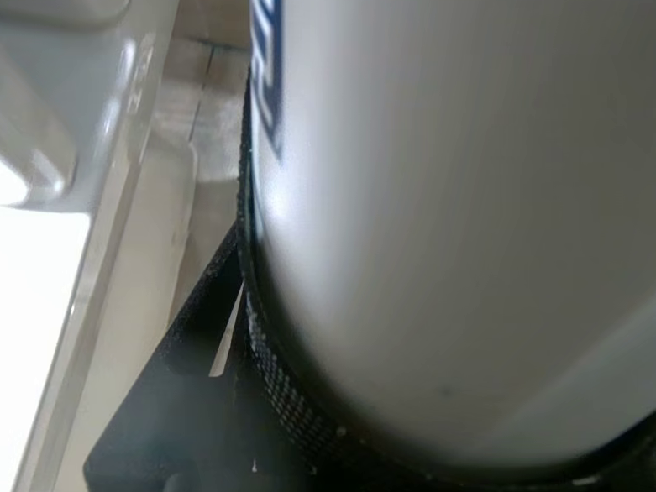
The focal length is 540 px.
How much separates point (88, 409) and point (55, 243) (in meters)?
0.12

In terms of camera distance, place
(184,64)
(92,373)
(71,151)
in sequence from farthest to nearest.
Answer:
(184,64)
(92,373)
(71,151)

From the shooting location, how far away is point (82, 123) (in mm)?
249

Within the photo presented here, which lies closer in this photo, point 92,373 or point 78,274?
point 78,274

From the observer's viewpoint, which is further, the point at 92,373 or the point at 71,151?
the point at 92,373

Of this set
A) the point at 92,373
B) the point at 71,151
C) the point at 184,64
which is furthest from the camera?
the point at 184,64

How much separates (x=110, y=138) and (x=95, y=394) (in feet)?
0.55

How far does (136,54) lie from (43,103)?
7.8 cm

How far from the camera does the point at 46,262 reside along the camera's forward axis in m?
0.25

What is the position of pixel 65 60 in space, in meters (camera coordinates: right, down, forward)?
(-0.121, -0.086, 0.248)

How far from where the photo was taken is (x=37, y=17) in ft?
0.78

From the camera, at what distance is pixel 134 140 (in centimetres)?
28.8

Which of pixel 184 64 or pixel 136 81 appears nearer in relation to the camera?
pixel 136 81

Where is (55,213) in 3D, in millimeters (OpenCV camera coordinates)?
(-128, -15, 255)

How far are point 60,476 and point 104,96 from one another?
199 mm

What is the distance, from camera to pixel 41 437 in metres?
0.25

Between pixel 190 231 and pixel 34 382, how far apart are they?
43.8cm

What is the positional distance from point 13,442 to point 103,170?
0.428ft

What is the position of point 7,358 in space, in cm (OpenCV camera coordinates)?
(-14.6, 5.1, 24.5)

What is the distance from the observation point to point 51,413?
0.25 meters

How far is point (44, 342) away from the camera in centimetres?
24.8

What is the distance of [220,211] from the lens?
0.68 metres

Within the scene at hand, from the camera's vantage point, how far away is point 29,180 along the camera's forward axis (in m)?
0.21
